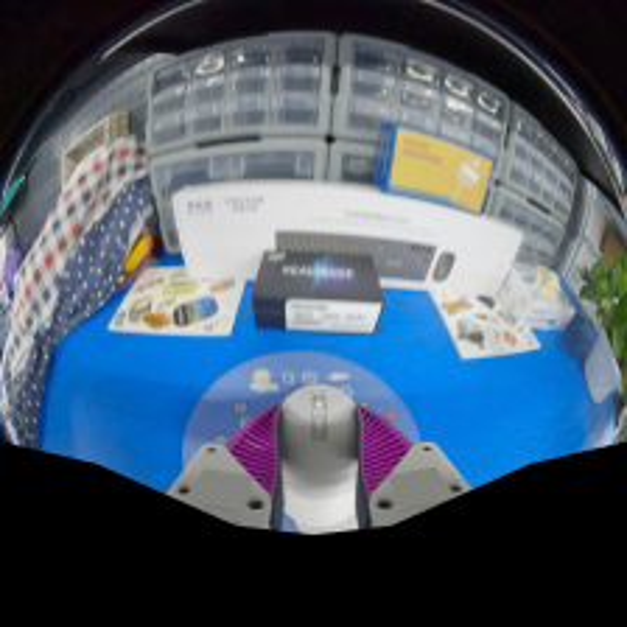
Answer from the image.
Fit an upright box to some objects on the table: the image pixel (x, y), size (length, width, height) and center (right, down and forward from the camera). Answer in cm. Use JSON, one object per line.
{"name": "black RealSense box", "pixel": [292, 289], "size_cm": [14.0, 8.5, 5.2], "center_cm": [0.5, -2.3, 29.4]}

